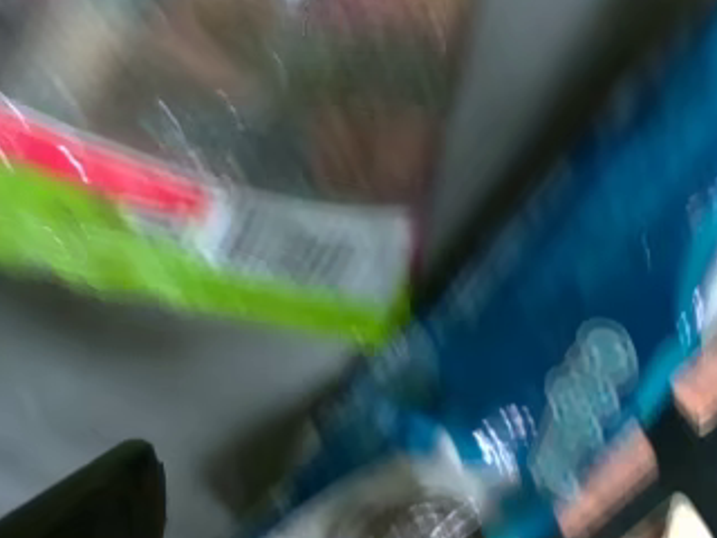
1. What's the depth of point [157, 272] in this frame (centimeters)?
13.7 centimeters
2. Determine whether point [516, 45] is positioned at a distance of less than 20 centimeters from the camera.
yes
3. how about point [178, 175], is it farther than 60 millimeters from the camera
yes
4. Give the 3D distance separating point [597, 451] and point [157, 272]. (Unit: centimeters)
8.4 centimeters
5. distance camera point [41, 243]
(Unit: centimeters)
13.6 centimeters
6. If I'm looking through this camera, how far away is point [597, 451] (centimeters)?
12.4 centimeters
